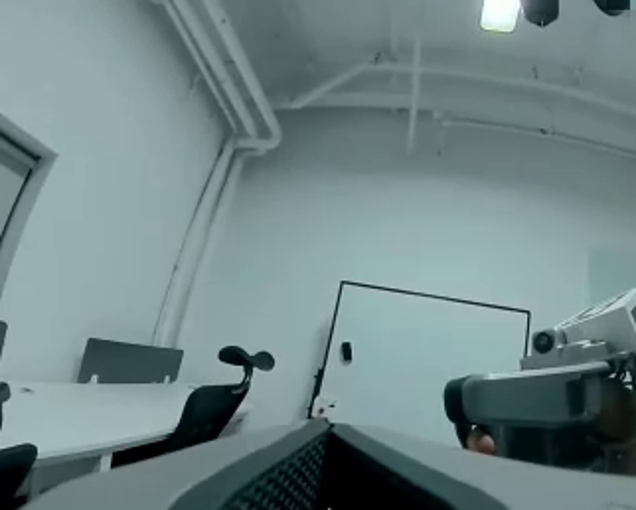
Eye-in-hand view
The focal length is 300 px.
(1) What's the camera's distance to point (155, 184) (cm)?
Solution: Point (155, 184) lies at roughly 177 centimetres from the camera.
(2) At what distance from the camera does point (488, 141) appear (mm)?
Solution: In this image, the depth of point (488, 141) is roughly 2369 millimetres.
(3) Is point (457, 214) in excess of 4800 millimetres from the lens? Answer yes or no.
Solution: no
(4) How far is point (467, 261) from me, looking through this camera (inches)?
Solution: The estimated depth of point (467, 261) from the camera is 80 inches.
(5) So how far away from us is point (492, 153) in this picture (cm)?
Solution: In this image, the depth of point (492, 153) is roughly 232 centimetres.
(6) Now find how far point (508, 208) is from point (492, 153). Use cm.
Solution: Between point (492, 153) and point (508, 208), the distance is 56 centimetres.
